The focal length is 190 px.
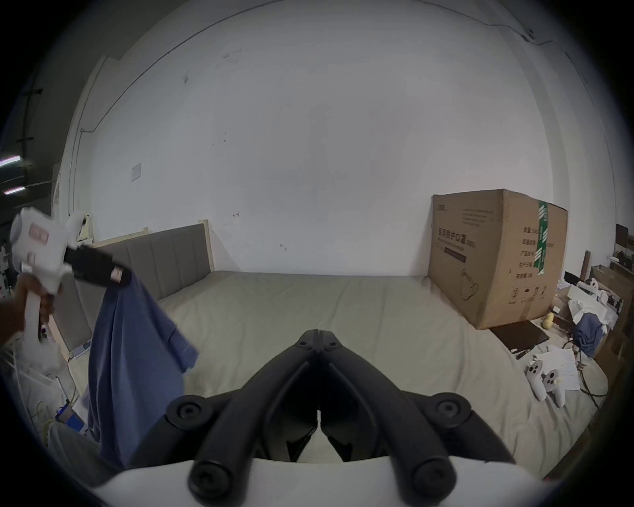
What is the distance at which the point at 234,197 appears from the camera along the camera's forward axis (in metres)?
1.151

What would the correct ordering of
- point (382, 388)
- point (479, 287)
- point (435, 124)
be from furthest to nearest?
point (435, 124) → point (479, 287) → point (382, 388)

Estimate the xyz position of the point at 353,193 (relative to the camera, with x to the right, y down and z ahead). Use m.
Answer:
(0.210, -0.347, 1.026)

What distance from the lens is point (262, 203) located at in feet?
3.711

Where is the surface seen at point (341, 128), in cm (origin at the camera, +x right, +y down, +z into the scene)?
(14.7, -73.2, 93.9)

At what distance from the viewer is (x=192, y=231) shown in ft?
3.488

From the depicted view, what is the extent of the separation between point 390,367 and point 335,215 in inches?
33.41

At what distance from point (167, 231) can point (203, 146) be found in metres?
0.720

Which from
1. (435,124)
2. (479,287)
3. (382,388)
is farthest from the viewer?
(435,124)

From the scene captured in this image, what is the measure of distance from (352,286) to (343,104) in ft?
3.516

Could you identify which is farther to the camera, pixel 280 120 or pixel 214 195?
pixel 214 195

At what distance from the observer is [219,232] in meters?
1.230

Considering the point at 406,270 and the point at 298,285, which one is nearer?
the point at 298,285

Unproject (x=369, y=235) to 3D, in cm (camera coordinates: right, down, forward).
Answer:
(30.8, -10.8, 106.9)

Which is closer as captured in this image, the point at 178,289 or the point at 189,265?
the point at 178,289

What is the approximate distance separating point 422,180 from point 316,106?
2.554ft

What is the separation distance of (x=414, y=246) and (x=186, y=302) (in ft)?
4.236

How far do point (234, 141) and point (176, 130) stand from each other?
728 mm

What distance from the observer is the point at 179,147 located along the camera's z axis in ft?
3.684

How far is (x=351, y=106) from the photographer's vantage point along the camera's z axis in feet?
2.913

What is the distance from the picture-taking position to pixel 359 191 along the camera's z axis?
1.018 meters

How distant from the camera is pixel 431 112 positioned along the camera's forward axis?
79.4cm

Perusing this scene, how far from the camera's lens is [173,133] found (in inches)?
43.31
